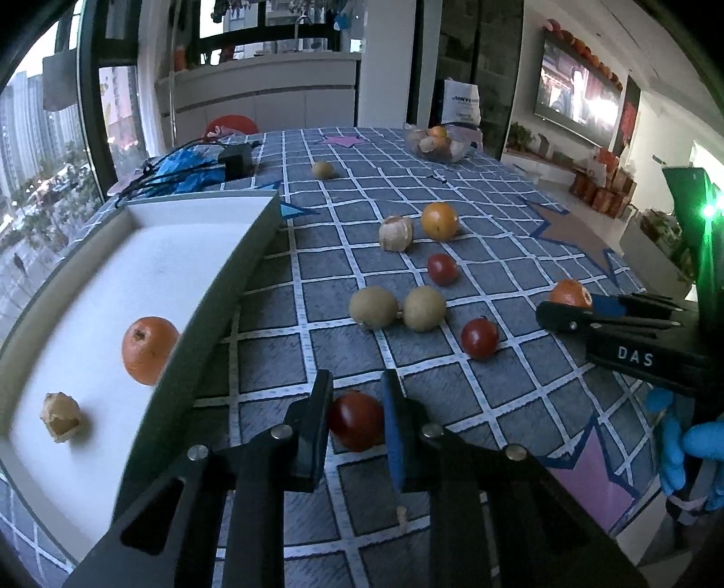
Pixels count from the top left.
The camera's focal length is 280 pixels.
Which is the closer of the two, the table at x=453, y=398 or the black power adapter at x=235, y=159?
The table, it seems.
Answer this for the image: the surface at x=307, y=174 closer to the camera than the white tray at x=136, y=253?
No
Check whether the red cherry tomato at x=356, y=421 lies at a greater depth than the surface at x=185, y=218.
No
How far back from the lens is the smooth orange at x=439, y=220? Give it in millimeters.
Its depth is about 218 mm.
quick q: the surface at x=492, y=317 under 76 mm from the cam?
No
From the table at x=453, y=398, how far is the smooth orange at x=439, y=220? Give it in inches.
Looks like 5.8 in.
